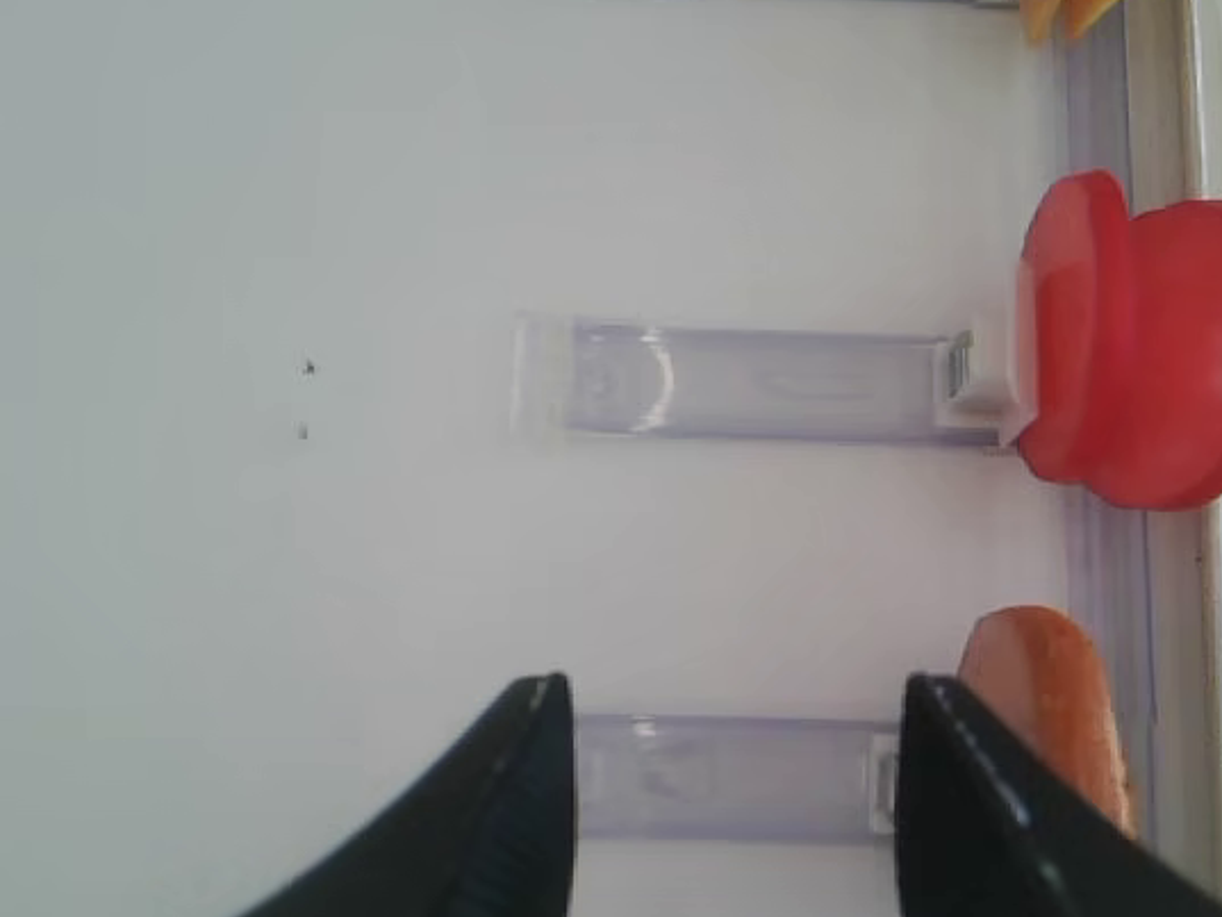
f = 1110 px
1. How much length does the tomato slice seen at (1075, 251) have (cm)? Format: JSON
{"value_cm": 7.6}
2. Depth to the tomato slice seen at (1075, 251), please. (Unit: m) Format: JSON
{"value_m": 0.273}
